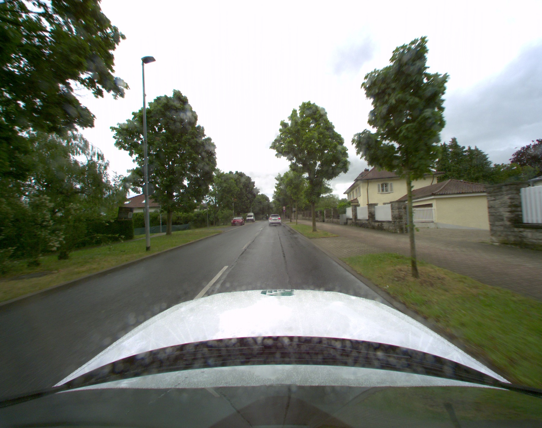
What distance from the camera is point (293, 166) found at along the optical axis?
613 inches

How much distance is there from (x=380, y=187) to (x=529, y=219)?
27.6 m

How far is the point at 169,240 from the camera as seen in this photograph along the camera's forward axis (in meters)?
12.1

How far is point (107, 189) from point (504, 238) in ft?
70.0

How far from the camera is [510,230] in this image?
6334mm

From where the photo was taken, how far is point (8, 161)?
13.9 ft

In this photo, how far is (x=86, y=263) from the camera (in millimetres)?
6433

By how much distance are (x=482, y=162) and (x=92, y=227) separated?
64024 mm

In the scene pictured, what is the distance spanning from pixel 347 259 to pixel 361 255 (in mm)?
494

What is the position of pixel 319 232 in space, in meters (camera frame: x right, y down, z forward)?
(2.99, 1.30, 13.45)

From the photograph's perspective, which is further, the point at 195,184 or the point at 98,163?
the point at 195,184

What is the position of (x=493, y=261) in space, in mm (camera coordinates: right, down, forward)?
(5206, 1152, 4835)

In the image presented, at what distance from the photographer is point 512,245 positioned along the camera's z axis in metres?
6.20

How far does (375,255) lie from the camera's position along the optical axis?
20.0 feet

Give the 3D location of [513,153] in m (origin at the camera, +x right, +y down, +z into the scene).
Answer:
(57.26, -14.14, 48.56)

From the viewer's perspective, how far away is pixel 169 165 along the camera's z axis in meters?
17.2

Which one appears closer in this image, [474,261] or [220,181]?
[474,261]

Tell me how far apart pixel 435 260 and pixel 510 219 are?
3.44 meters

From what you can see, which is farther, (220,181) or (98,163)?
(220,181)

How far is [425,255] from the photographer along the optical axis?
5637 mm

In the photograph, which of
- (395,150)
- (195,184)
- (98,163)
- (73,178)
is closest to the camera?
(395,150)

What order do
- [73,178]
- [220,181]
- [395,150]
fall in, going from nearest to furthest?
[395,150], [73,178], [220,181]

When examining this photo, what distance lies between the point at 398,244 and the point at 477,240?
274 cm
